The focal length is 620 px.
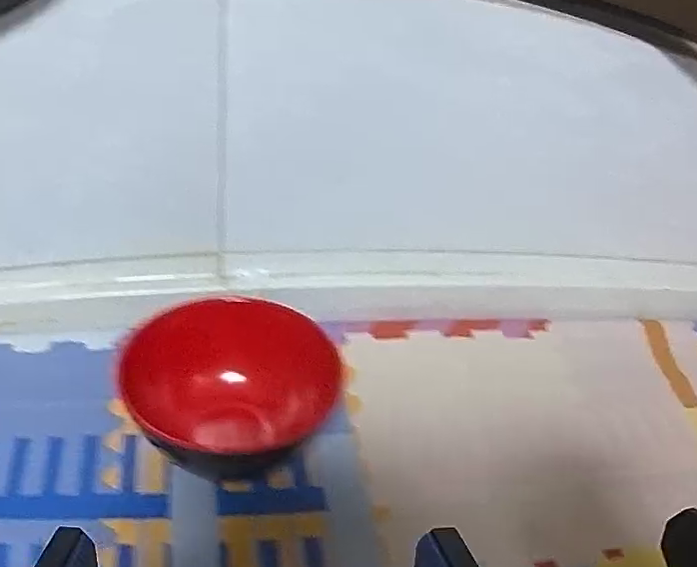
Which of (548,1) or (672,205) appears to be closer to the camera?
(548,1)

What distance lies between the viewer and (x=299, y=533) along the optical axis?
298mm

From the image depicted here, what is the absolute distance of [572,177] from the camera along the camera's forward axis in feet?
1.40

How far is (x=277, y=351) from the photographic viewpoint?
351 mm

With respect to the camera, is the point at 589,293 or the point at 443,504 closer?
the point at 443,504

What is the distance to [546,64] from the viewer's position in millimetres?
371

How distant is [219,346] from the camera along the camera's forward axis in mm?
351

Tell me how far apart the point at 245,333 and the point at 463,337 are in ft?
0.55

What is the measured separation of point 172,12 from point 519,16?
0.20m

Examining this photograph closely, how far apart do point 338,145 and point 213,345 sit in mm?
144

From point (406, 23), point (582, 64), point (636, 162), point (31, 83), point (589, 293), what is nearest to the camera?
point (31, 83)

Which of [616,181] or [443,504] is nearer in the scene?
[443,504]

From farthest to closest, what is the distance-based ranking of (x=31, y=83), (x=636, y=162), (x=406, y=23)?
1. (x=636, y=162)
2. (x=406, y=23)
3. (x=31, y=83)

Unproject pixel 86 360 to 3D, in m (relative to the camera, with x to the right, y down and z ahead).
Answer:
(-0.168, 0.047, 0.368)

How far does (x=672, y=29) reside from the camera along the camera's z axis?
363 millimetres

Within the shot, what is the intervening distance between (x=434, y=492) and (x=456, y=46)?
26.3 cm

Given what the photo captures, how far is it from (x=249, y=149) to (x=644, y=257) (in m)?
0.34

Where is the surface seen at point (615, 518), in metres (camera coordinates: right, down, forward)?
(0.169, 0.135, 0.332)

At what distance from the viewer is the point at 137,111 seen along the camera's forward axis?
13.07 inches

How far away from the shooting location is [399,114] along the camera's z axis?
1.223 ft

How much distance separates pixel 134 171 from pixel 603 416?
13.87 inches

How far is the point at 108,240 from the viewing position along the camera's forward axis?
375mm

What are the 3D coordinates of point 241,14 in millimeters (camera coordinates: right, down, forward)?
(-54, -151, 316)
